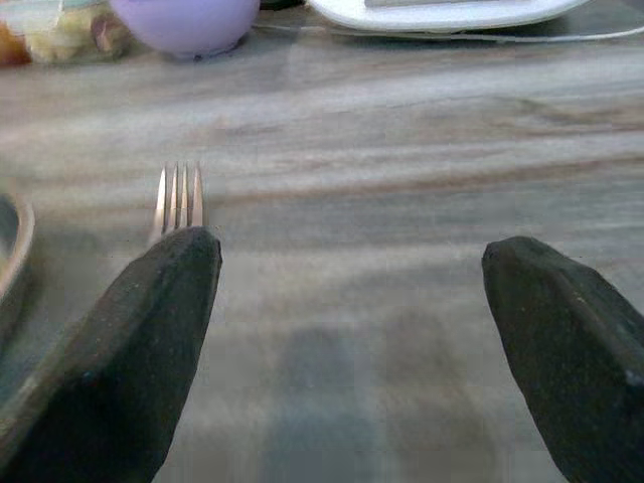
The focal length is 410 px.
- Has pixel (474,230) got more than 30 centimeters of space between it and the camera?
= no
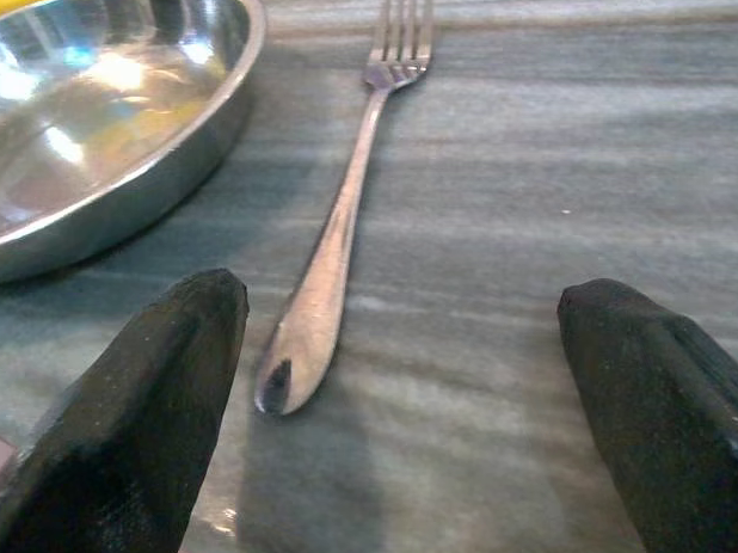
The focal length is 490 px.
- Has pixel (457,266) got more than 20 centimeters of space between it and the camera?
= no
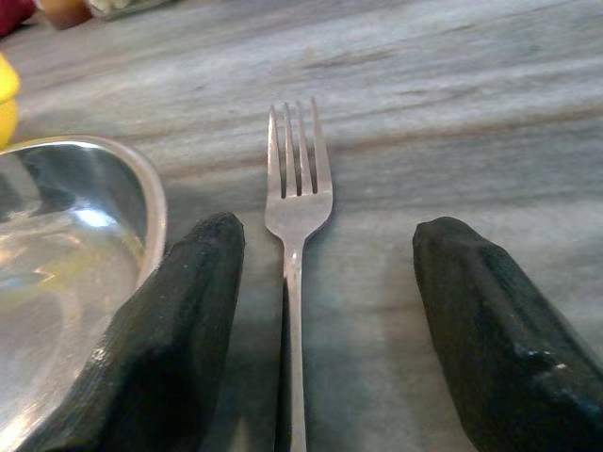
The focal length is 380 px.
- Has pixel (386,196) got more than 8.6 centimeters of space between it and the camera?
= yes
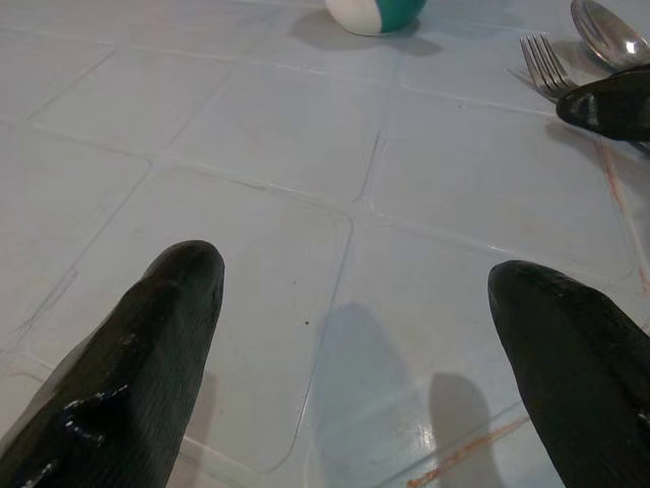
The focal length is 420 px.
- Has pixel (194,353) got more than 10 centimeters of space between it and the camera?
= no
